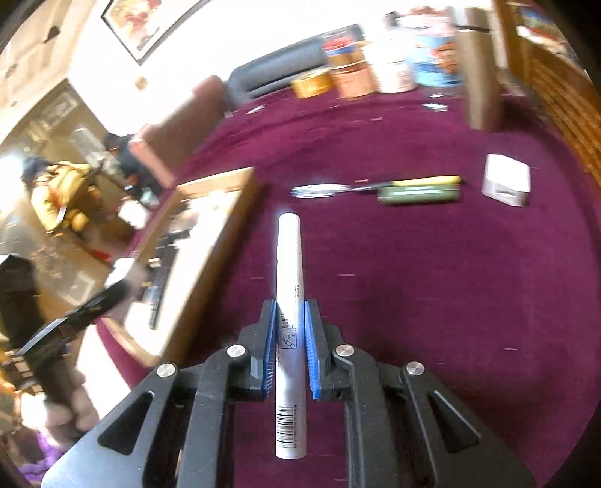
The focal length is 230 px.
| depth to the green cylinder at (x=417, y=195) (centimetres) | 20.7 |
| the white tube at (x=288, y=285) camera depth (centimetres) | 11.7 |
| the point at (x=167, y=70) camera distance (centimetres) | 152.2 |
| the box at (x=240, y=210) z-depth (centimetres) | 31.1 |
